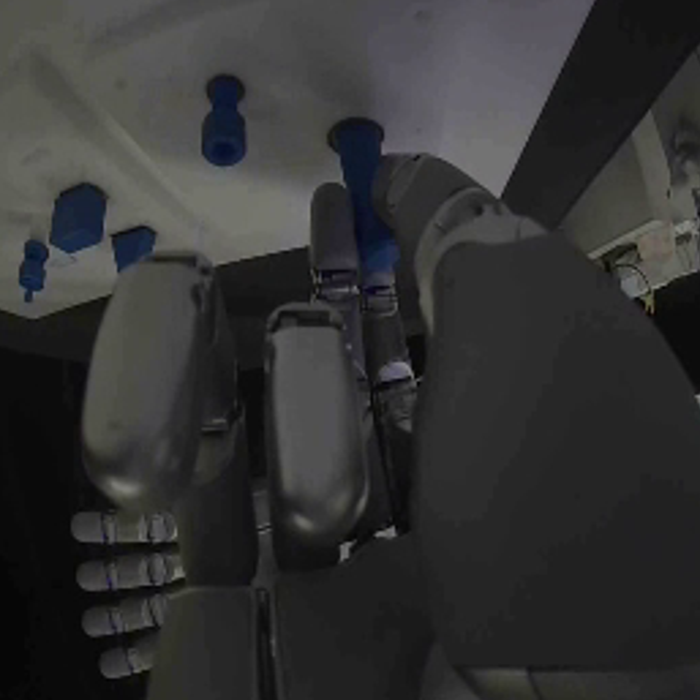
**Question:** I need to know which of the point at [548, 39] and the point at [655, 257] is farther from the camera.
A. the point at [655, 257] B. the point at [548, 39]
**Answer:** A

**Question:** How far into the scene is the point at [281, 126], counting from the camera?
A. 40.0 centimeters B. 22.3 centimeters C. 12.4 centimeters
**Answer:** C

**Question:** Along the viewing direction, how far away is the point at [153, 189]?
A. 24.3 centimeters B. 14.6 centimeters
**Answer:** B

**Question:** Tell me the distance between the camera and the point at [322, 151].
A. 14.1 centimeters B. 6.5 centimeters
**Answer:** A

